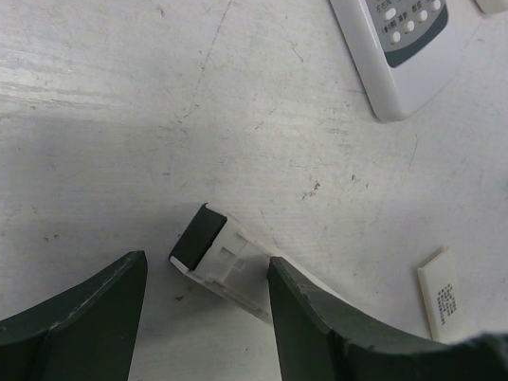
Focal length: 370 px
- What distance is the white remote located at (397, 30) from the robot's fingertips? Reply in plain English.
- My estimate: 13.3 cm.
